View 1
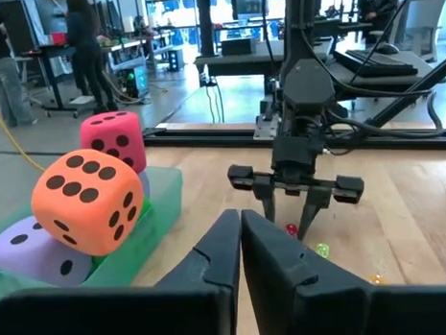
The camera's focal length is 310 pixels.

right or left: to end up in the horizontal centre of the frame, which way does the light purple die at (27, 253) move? right
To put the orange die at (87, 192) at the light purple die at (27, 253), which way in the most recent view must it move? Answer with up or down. down
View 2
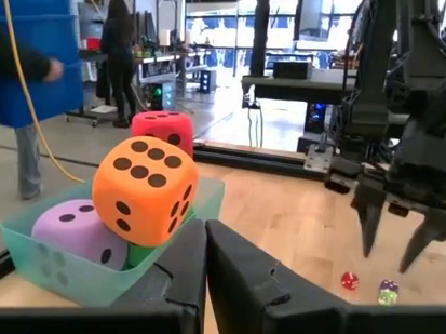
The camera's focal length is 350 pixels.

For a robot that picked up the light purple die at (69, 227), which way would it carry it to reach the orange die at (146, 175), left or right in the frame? right
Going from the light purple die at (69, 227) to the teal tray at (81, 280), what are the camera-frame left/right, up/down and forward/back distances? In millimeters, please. 17 right, 49 down and 19 back
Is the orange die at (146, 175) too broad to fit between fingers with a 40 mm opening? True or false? true
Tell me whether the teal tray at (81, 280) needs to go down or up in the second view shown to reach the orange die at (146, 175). up
